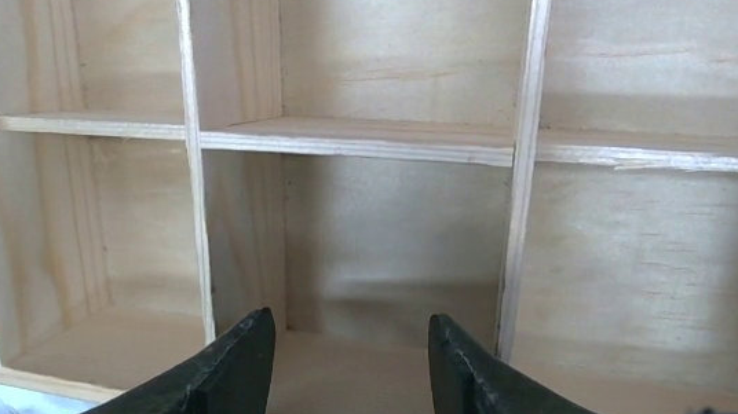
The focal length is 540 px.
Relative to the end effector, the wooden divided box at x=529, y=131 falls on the right.
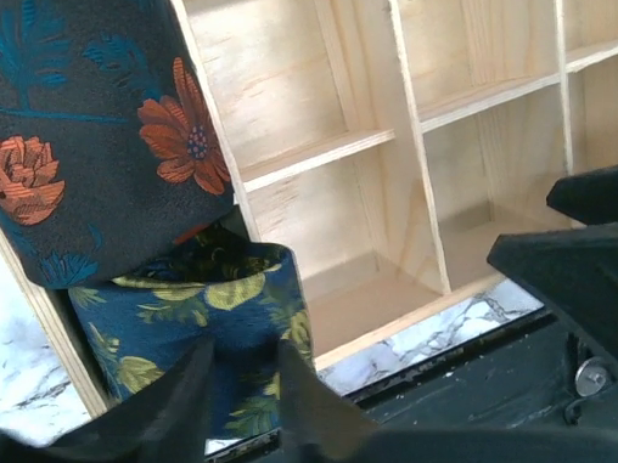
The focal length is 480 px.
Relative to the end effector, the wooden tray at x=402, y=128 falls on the right.
